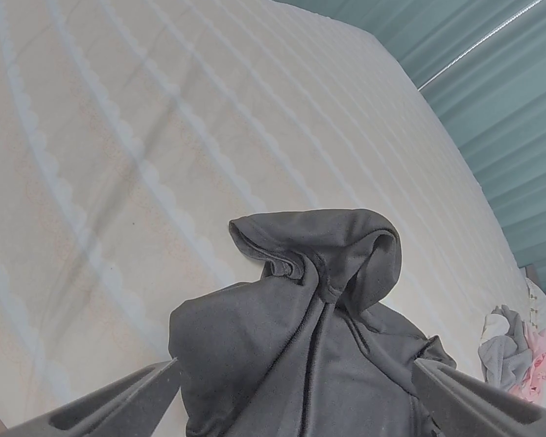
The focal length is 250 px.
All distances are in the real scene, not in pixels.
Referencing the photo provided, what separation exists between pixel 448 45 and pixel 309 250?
4.953ft

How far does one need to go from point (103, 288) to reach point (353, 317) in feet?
0.783

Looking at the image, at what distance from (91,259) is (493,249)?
1086 millimetres

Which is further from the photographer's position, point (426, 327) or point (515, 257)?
point (515, 257)

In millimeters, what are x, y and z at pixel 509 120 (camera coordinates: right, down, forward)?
(1218, -551, 965)

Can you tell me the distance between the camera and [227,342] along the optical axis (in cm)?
17.5

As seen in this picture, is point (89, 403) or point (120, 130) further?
point (120, 130)

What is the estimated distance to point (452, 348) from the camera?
352 millimetres

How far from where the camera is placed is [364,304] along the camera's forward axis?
20.3 cm

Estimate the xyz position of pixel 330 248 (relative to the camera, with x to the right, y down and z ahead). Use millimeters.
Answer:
(50, 26, 217)

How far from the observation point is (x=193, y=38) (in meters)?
0.338

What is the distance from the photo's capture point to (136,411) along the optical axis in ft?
0.195

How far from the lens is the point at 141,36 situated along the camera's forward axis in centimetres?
28.9

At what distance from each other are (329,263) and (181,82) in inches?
10.79

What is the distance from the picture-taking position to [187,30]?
13.43 inches

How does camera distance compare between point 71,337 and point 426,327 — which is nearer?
point 71,337

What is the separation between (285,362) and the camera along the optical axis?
19.0 centimetres

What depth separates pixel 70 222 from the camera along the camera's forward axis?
0.172 m

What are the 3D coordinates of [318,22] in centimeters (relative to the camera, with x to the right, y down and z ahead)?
(12.6, -61.0, 67.3)

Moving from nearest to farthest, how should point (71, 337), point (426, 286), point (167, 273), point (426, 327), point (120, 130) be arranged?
point (71, 337) < point (167, 273) < point (120, 130) < point (426, 327) < point (426, 286)

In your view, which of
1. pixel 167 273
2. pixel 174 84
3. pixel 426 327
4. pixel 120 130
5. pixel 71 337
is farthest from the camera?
pixel 426 327

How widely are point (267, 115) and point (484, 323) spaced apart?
65.7cm

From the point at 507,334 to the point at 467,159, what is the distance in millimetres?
1127
